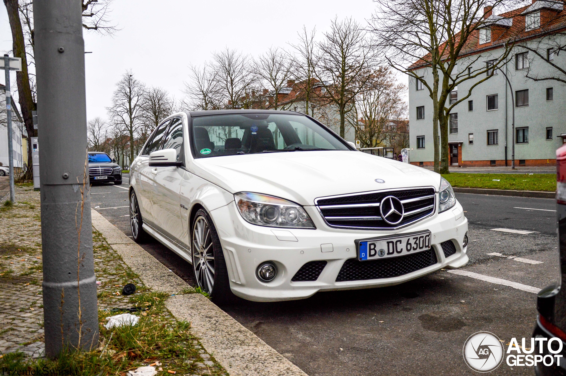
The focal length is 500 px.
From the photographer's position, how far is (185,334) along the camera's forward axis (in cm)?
276

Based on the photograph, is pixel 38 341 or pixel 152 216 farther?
pixel 152 216

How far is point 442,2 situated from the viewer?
22.2 m

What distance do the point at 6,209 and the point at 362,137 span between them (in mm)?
52370

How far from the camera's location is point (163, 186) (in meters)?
4.88

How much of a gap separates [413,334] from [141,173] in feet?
13.2

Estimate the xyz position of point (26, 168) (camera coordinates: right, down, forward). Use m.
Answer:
(-12.95, -0.99, 25.03)

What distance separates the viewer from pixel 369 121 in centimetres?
5472

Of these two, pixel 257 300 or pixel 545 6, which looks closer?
pixel 257 300

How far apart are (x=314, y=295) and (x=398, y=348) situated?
4.02 ft

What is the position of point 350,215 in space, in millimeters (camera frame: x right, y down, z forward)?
(459, 186, 3355)

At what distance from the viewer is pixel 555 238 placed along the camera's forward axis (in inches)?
240

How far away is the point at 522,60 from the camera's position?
3997cm

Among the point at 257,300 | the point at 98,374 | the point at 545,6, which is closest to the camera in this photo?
the point at 98,374

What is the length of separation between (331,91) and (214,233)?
29609 millimetres

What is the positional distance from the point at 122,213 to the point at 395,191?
8001 mm

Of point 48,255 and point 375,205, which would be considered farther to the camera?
point 375,205

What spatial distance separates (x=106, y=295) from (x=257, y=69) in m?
39.2

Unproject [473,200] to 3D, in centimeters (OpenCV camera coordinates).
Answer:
(469, 30, 1223)

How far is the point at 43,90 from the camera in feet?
7.48

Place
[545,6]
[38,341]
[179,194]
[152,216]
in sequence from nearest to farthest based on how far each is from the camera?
1. [38,341]
2. [179,194]
3. [152,216]
4. [545,6]

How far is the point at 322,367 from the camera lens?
264 cm

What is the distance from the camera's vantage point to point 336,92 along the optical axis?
1224 inches
